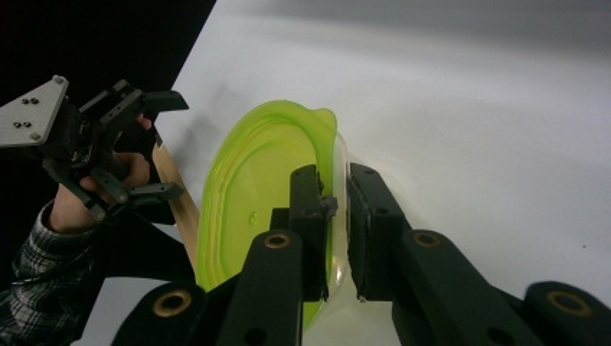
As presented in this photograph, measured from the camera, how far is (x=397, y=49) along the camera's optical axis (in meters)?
0.193

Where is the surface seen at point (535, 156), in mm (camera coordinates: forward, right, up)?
(125, 93, 7)

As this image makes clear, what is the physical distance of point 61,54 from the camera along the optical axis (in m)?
0.773

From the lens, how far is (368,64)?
8.17 inches

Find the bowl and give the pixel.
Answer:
[252, 188]

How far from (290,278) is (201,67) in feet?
1.413

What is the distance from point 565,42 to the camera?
0.129 meters

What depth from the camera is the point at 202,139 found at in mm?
356

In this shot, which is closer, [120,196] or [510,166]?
[510,166]

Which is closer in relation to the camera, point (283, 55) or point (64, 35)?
point (283, 55)

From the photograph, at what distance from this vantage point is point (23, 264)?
37.3 centimetres

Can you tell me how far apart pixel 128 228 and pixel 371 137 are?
406 millimetres

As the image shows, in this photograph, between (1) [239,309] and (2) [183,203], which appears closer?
(1) [239,309]

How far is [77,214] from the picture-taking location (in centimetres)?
33.5

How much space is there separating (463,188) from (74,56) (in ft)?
3.143

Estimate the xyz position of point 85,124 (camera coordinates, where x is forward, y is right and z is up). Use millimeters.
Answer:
(296, -209, 46)

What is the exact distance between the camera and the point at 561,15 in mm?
133

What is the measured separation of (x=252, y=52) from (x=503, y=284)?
0.303 m
